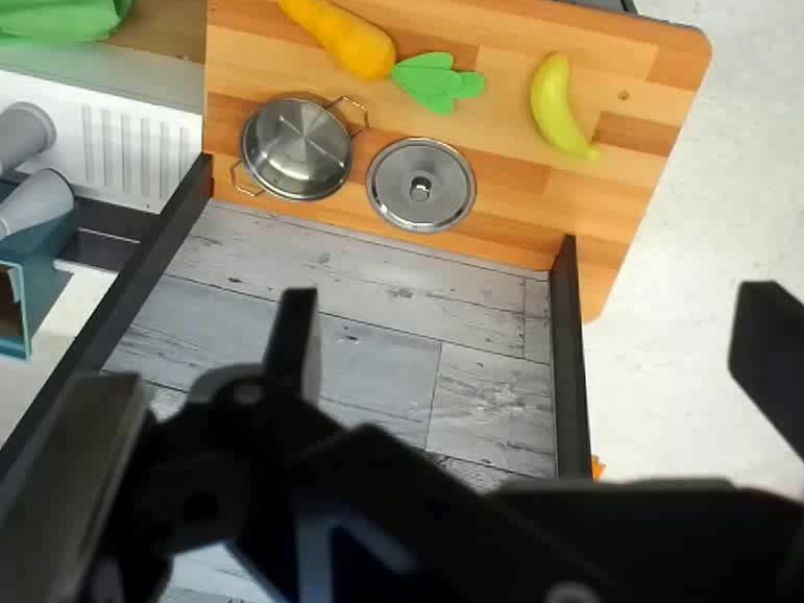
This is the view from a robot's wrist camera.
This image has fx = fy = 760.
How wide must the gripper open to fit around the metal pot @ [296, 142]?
About 96 mm

